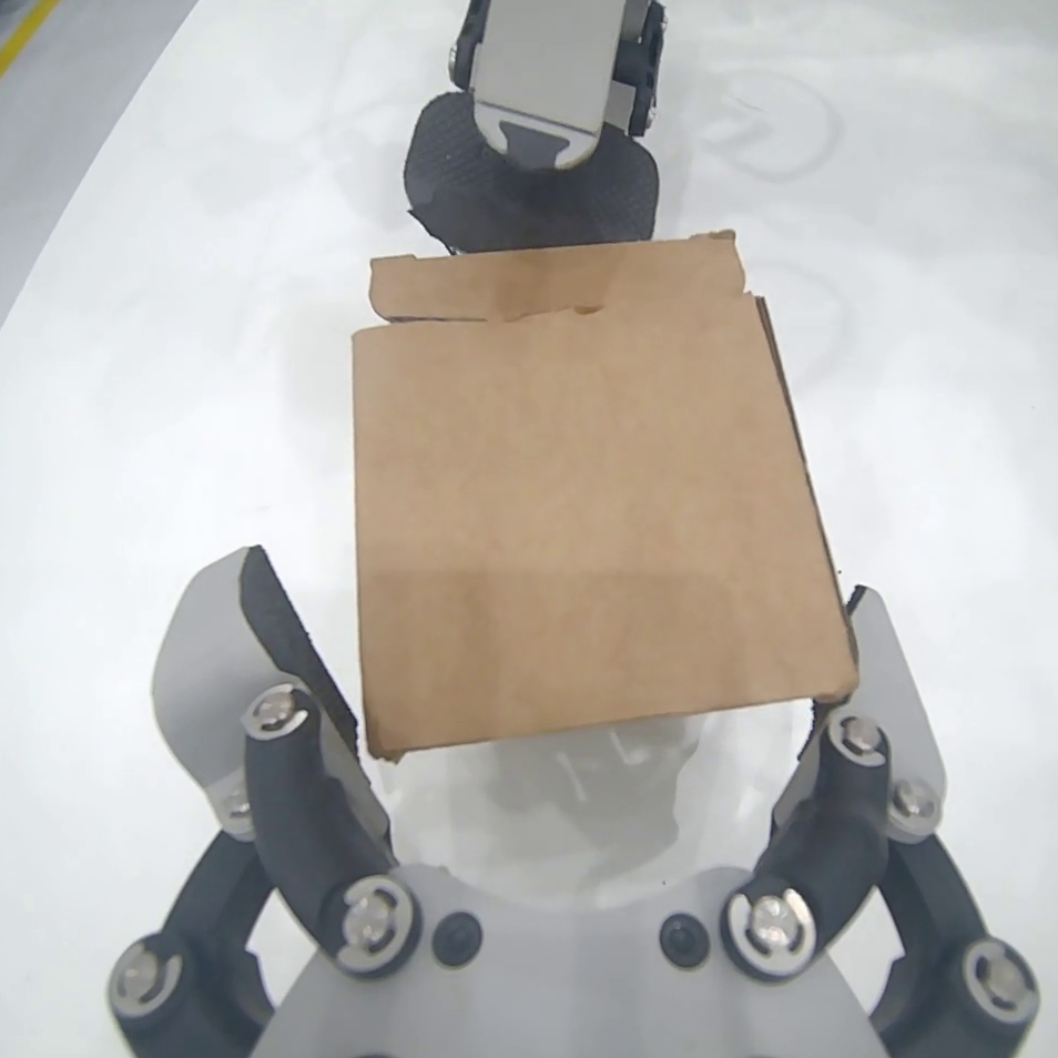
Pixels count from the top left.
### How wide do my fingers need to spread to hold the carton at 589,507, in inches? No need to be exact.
In reality, the carton at 589,507 is 3 in wide.

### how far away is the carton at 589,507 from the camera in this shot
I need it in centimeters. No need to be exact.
From where the picture was taken, the carton at 589,507 is about 10 cm away.

